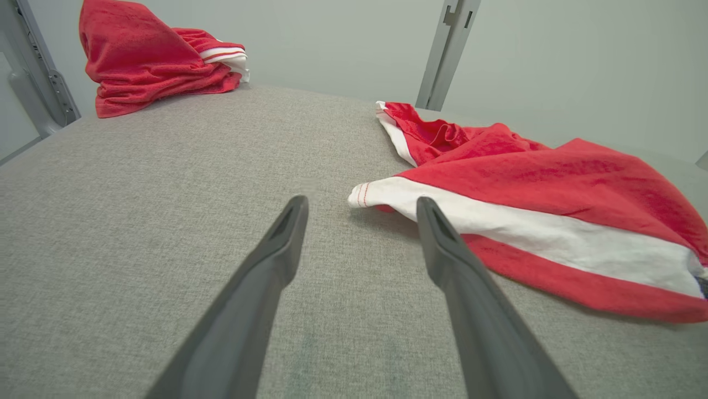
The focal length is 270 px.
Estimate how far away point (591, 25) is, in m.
0.602
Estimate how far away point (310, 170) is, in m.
0.255
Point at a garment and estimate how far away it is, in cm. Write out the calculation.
Position in the image: (153, 61)
Edges: (87, 60), (213, 37)
Apparent size = √((213 - 87)² + (60 - 37)²) = 128 px
Real size ≈ 14.4 cm
Depth = focal length × real size / apparent size = 270 × 14.4 / 128 = 30.4 cm
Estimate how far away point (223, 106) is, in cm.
34.0
